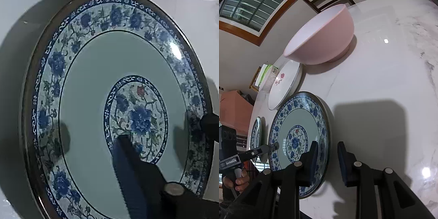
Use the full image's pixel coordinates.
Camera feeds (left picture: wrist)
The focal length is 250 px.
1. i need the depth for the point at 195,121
9.5 in
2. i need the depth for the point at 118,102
7.1 in
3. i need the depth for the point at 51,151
5.2 in
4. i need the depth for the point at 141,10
7.7 in
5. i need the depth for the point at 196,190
8.6 in
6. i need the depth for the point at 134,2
7.4 in
